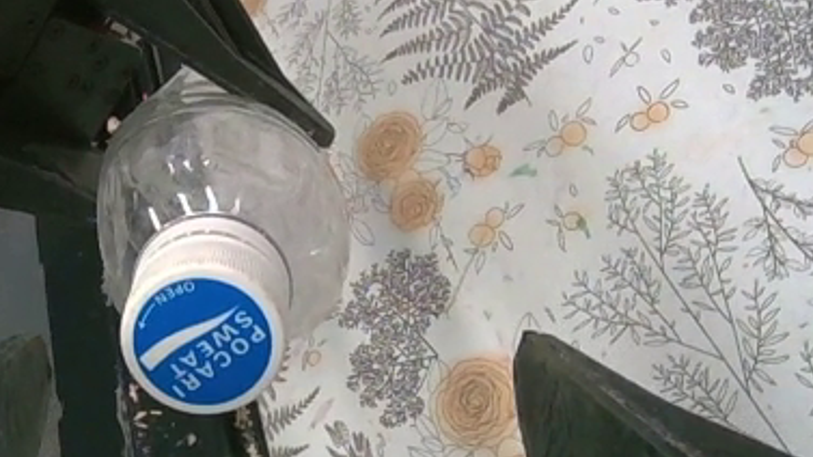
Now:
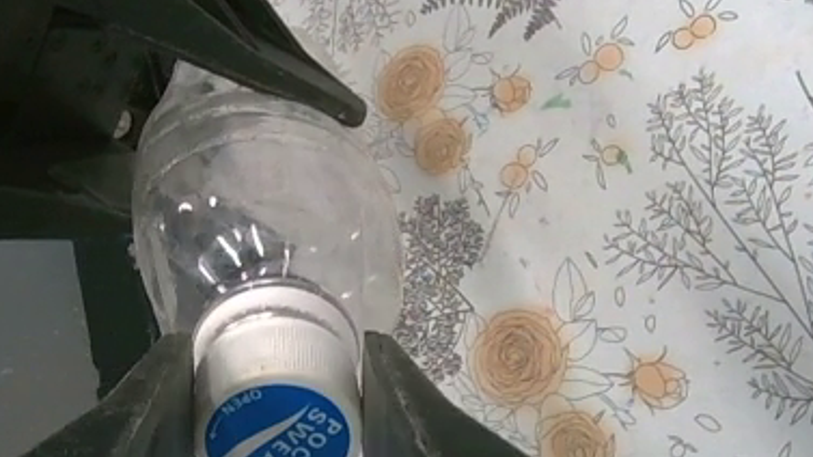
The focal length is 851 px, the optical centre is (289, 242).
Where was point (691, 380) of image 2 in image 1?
hidden
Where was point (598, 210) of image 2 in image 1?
[558, 270]
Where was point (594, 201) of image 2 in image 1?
[554, 262]
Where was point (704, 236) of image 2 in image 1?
[653, 297]
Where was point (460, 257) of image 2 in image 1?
[427, 307]
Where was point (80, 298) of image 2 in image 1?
[48, 332]
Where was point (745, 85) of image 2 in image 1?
[693, 165]
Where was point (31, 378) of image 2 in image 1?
out of view
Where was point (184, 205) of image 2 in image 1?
moved
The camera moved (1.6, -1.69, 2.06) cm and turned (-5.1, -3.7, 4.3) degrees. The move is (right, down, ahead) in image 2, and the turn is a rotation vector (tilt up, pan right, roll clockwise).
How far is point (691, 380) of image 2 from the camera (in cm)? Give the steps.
Match in image 1: hidden, so can't triangulate
Estimated depth ~ 29.3 cm
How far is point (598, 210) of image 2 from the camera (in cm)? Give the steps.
Match in image 1: (558, 270)
Lens distortion: small
Without the rotation = (558, 270) rotated by (5.1, 3.7, -4.3) degrees = (619, 171)
Disparity in y = 171 - 210 = -39 px
Pixels from centre = 171 - 242 = -71 px
Depth = (focal length * move down - pixels from centre * move ahead) / disparity = (851 * (-1.69) - (-71) * 2.06) / (-39) = (-1438.19 - (-146.26)) / (-39) = -1291.93 / (-39) = 33.1 cm
